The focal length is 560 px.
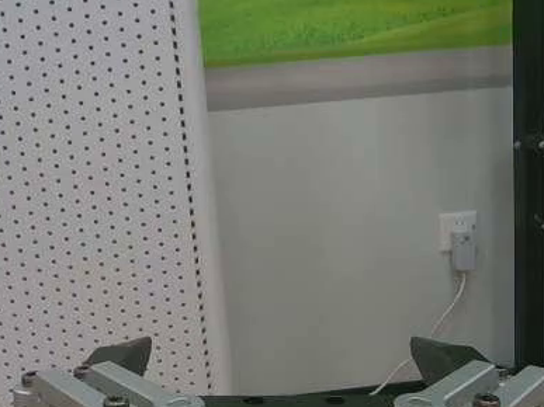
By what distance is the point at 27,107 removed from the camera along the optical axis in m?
0.57

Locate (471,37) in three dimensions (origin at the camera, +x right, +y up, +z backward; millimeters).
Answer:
(407, 340, -1143)

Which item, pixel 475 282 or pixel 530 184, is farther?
pixel 475 282

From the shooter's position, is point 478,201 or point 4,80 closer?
point 4,80

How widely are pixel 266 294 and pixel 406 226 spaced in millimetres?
331

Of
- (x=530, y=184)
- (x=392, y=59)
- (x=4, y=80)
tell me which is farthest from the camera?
(x=392, y=59)

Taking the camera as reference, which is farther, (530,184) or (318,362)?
(318,362)

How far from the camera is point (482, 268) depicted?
3.972ft

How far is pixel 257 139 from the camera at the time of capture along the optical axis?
1.12 m

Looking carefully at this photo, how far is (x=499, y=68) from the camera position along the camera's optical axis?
3.802 feet

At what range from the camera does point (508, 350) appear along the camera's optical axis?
4.068ft

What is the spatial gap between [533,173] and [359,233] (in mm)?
352

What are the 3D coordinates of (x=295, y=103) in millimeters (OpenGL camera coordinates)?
(48, 202, -1120)

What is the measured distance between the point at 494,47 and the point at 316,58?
1.213 ft

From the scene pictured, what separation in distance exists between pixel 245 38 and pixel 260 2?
0.250 feet

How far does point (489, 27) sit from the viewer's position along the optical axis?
1145 millimetres

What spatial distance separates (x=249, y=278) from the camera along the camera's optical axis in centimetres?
115.7

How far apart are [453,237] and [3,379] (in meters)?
0.90

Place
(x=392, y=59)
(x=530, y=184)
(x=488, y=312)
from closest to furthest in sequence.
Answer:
(x=530, y=184), (x=392, y=59), (x=488, y=312)

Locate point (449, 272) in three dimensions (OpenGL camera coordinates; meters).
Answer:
(0.384, -0.152, -1.202)

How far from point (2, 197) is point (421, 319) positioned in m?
0.92

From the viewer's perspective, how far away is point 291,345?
1186 millimetres

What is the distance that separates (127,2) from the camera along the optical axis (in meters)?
0.57
